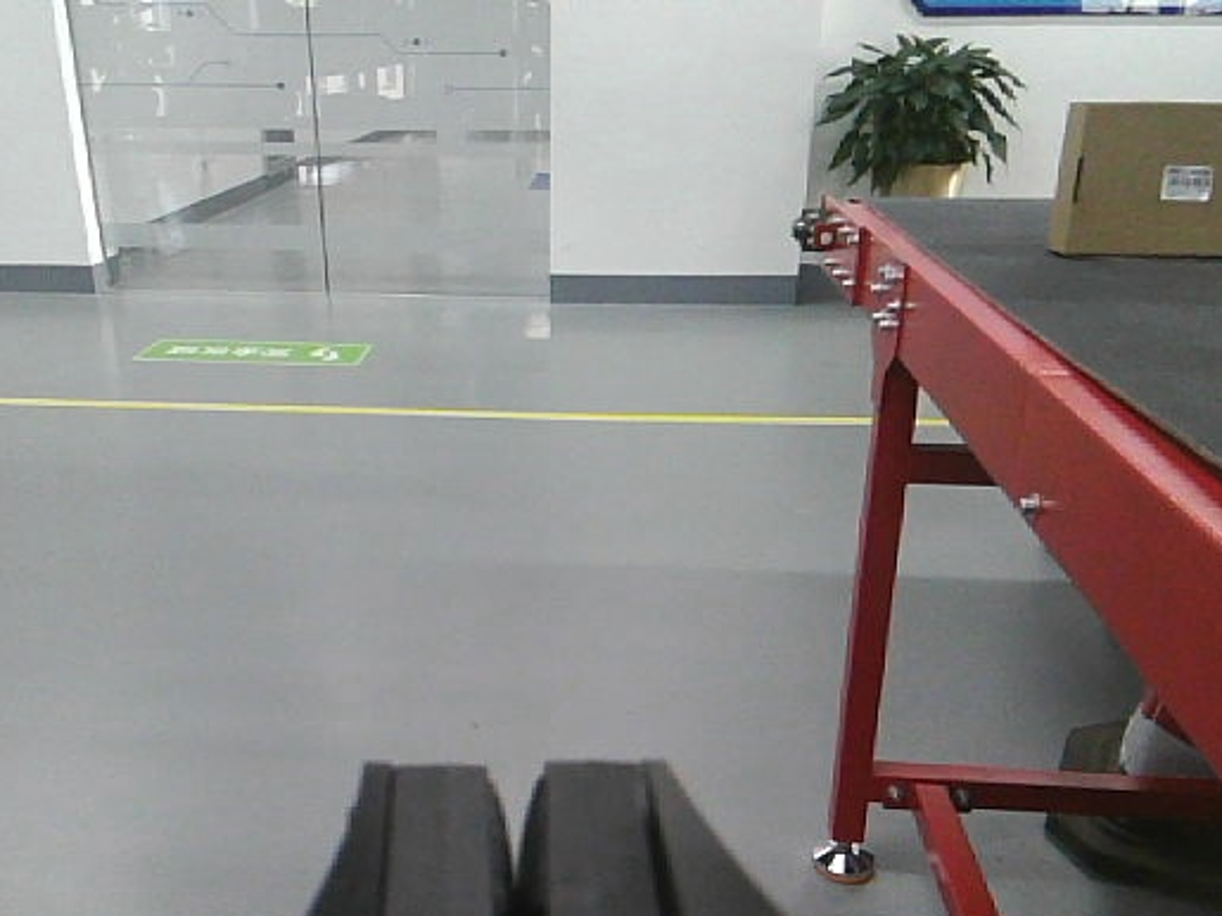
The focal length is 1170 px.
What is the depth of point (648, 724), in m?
1.842
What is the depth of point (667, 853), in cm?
10.2
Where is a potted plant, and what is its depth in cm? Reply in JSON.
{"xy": [926, 105], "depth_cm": 419.7}
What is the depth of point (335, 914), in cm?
9.6
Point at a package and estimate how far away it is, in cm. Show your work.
Location: (1163, 179)
Edges: (1160, 103), (1160, 255)
Size in pixels = 255 - 103 = 152 px
Physical size ~ 15.6 cm
Depth = focal length * physical size / size in pixels = 1170 * 15.6 / 152 = 120.1 cm
